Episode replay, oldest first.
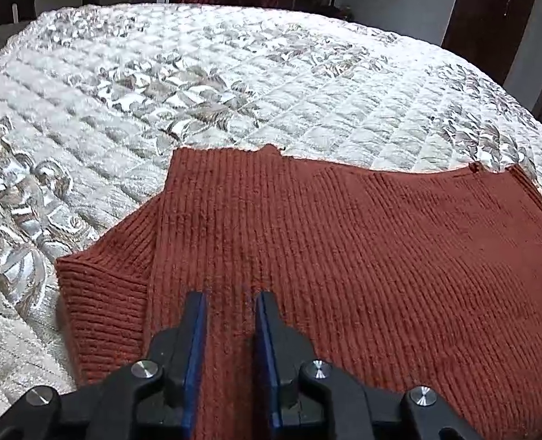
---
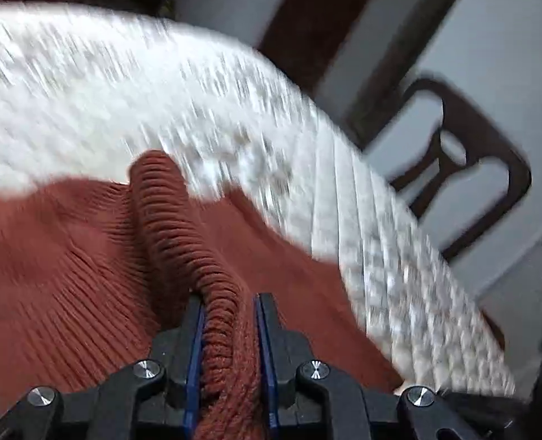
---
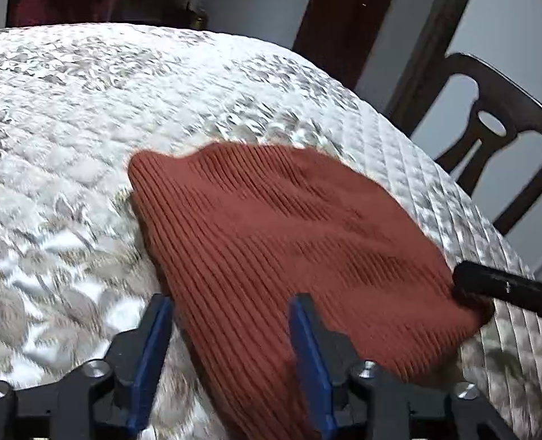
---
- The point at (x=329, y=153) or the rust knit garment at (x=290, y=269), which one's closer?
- the rust knit garment at (x=290, y=269)
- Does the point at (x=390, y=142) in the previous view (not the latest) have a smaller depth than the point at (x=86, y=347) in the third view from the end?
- nope
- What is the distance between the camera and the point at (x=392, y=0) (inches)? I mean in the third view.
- roughly 97.3 inches
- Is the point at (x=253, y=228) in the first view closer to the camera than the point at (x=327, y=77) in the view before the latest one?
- yep
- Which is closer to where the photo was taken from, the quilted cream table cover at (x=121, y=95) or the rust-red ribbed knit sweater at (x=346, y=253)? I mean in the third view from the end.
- the rust-red ribbed knit sweater
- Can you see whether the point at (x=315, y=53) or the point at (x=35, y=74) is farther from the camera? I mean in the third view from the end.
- the point at (x=315, y=53)
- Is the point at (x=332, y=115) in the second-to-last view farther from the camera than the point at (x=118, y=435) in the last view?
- yep
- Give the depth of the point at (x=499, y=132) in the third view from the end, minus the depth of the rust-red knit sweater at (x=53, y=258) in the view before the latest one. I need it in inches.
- 8.4 inches
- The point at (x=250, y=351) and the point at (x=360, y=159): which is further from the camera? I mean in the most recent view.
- the point at (x=360, y=159)
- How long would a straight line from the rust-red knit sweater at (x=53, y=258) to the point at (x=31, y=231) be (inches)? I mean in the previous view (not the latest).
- roughly 0.9 inches
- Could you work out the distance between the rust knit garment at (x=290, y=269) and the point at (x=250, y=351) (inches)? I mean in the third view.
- roughly 1.9 inches
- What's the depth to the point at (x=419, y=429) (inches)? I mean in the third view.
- roughly 2.7 inches
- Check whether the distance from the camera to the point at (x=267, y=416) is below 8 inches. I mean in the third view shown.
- yep
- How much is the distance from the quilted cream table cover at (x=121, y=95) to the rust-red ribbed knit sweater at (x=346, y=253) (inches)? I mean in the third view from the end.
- roughly 9.1 inches
